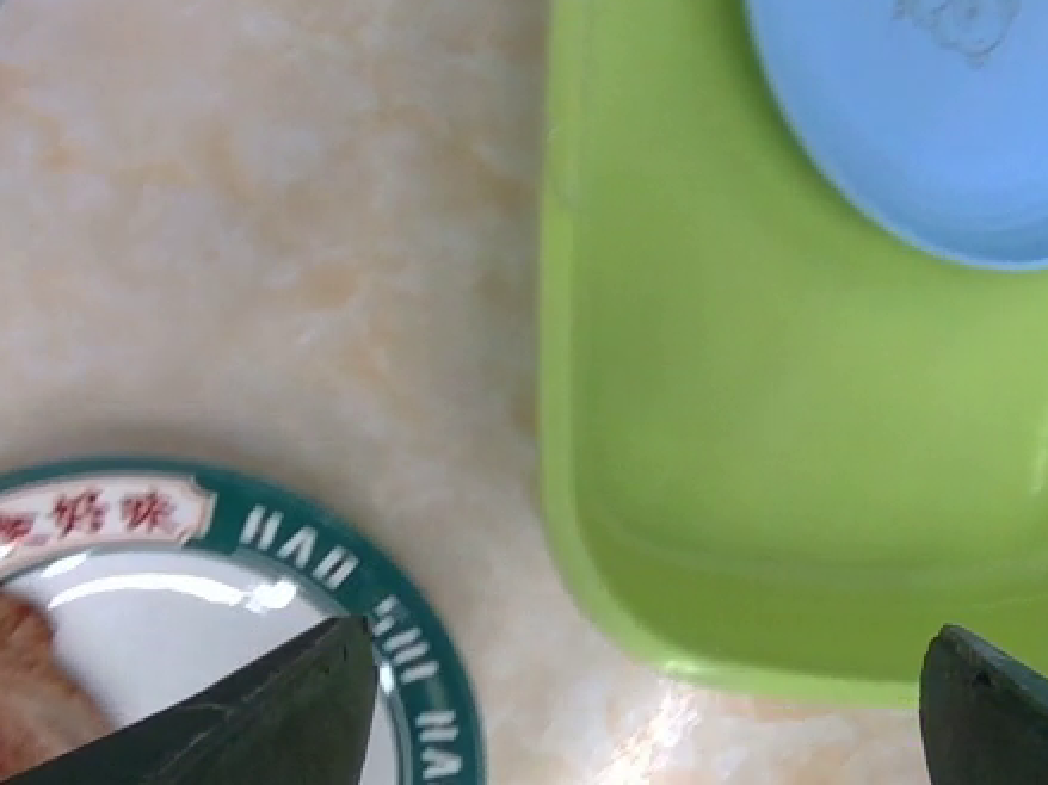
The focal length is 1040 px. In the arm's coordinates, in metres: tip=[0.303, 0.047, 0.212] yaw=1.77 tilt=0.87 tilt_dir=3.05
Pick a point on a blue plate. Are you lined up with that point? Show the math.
Blue plate: at (996, 75)
Where the gripper would land if lowered straight down: (441, 549)
Gap right in the picture ≈ 0.199 m
Gap up in the picture ≈ 0.172 m
Picture right, in the arm's axes = (cos(yaw), sin(yaw)) = (cos(1.77), sin(1.77)) = (-0.198, 0.980)
Picture up, in the arm's axes = (-sin(yaw), cos(yaw)) = (-0.980, -0.198)
Move = gap right * picture right + gap up * picture up = 0.199 * (-0.198, 0.980) + 0.172 * (-0.980, -0.198) = (-0.208, 0.161) m
New position = tip + move = (0.303, 0.047) + (-0.208, 0.161) = (0.095, 0.208) m
Length of the move = sqrt((-0.208)^2 + 0.161^2) = 0.263 m
Lined up (within 0.02 m)? 0.263 >= 0.02, so no
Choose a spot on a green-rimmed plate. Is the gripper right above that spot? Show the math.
Green-rimmed plate: at (180, 564)
Where the gripper would land if lowered straight down: (441, 549)
Gap right in the picture ≈ -0.079 m
Gap up in the picture ≈ -0.002 m
Picture right, in the arm's axes = (cos(yaw), sin(yaw)) = (cos(1.77), sin(1.77)) = (-0.198, 0.980)
Picture up, in the arm's axes = (-sin(yaw), cos(yaw)) = (-0.980, -0.198)
Move = gap right * picture right + gap up * picture up = -0.079 * (-0.198, 0.980) + (-0.002) * (-0.980, -0.198) = (0.018, -0.077) m
New position = tip + move = (0.303, 0.047) + (0.018, -0.077) = (0.321, -0.030) m
Length of the move = sqrt(0.018^2 + (-0.077)^2) = 0.079 m
Lined up (within 0.02 m)? 0.079 >= 0.02, so no
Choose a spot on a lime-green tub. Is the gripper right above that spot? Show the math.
Lime-green tub: at (884, 444)
Where the gripper would land if lowered straight down: (441, 549)
Gap right in the picture ≈ 0.162 m
Gap up in the picture ≈ 0.037 m
Picture right, in the arm's axes = (cos(yaw), sin(yaw)) = (cos(1.77), sin(1.77)) = (-0.198, 0.980)
Picture up, in the arm's axes = (-sin(yaw), cos(yaw)) = (-0.980, -0.198)
Move = gap right * picture right + gap up * picture up = 0.162 * (-0.198, 0.980) + 0.037 * (-0.980, -0.198) = (-0.068, 0.151) m
New position = tip + move = (0.303, 0.047) + (-0.068, 0.151) = (0.235, 0.198) m
Length of the move = sqrt((-0.068)^2 + 0.151^2) = 0.166 m
Lined up (within 0.02 m)? 0.166 >= 0.02, so no
